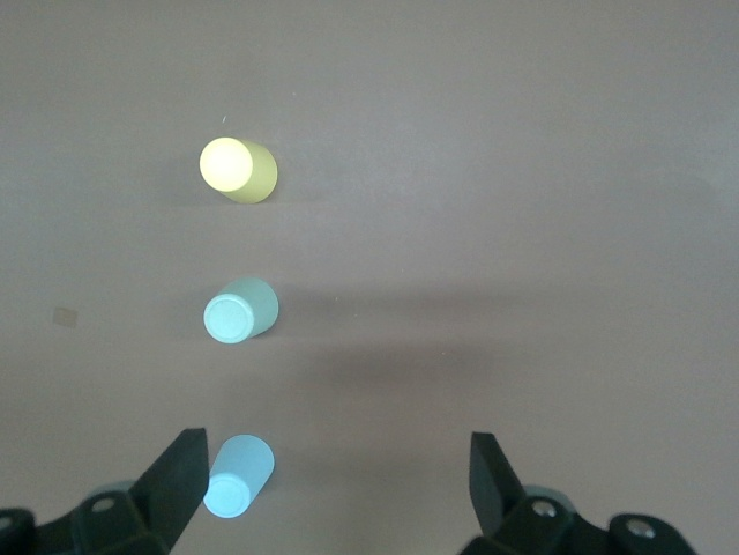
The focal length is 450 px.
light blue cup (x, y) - (237, 475)
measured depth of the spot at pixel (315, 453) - 59.8 cm
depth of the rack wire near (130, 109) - Not found
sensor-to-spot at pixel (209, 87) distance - 54.0 cm
